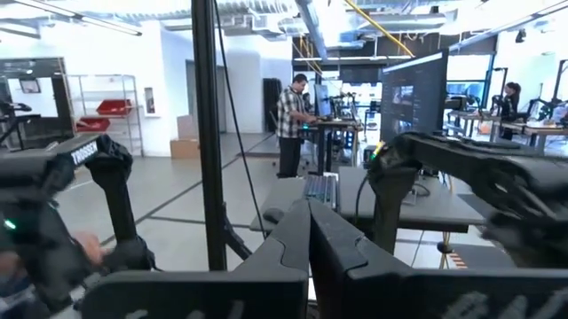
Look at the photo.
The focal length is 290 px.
At what distance from the camera does pixel (x=540, y=135) appear (metres)? Number only.
4.22
Pixel (x=121, y=263) further away than pixel (x=208, y=101)? (yes/no)
Yes.
Pixel (x=33, y=81) is how far from the camera (metres)? Number only.
5.32
distance camera pixel (x=547, y=17)
(Unit: metres) Number only.
4.73
What's the straight distance from pixel (x=33, y=81) over to pixel (x=208, y=101) (metres)? Number only.
6.65
What is the distance between the camera and pixel (x=88, y=217) (metres)? Number only.
3.23
What's the range from the camera to pixel (x=107, y=112) (metres)? Number only.
5.37
